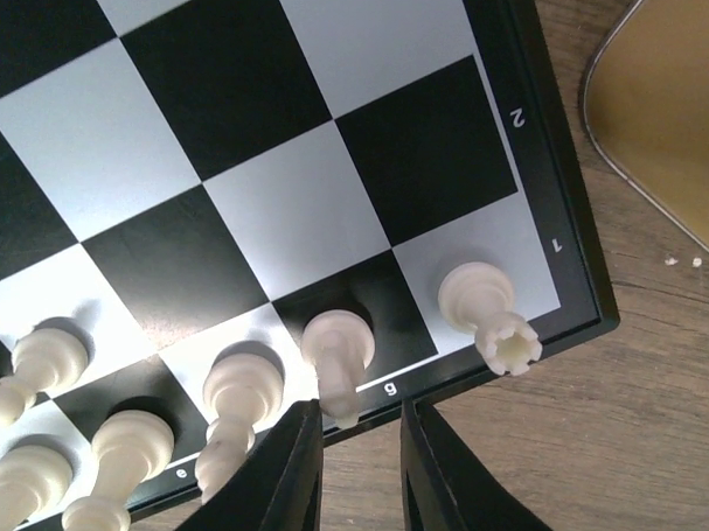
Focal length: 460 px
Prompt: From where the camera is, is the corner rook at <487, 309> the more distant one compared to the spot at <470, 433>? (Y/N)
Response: N

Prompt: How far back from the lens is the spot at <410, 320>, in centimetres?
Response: 11.3 centimetres

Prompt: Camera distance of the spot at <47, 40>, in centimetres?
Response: 8.8 centimetres

